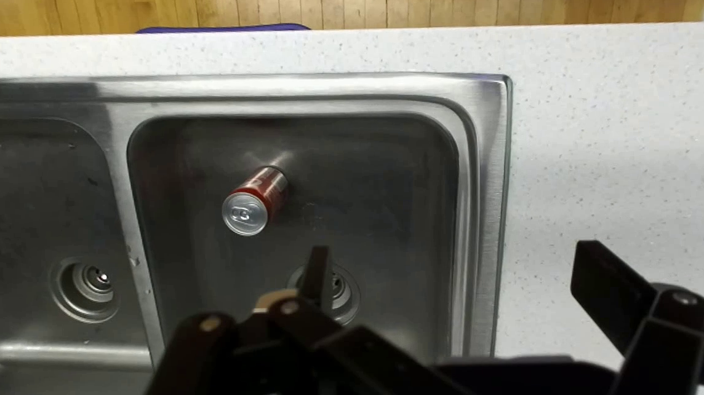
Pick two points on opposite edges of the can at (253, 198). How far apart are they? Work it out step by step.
Real size ≈ 5.3 cm
Edge pixels: (239, 185), (273, 216)
Apparent size = √((273 - 239)² + (216 - 185)²) = 46 px
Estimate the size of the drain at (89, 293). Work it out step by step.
Real size ≈ 10.9 cm
Edge pixels: (51, 279), (118, 305)
Apparent size = √((118 - 51)² + (305 - 279)²) = 72 px
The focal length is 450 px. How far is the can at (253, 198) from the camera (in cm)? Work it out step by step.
Depth = focal length × real size / apparent size = 450 × 5.3 / 46 = 51.8 cm
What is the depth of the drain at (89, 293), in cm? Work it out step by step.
Depth = focal length × real size / apparent size = 450 × 10.9 / 72 = 68.1 cm
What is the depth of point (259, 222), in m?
0.526
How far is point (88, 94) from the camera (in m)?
0.462
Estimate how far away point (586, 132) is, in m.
0.434
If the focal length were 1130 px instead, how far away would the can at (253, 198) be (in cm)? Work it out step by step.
Depth = focal length × real size / apparent size = 1130 × 5.3 / 46 = 130.2 cm
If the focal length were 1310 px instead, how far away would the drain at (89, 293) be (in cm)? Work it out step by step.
Depth = focal length × real size / apparent size = 1310 × 10.9 / 72 = 198.3 cm
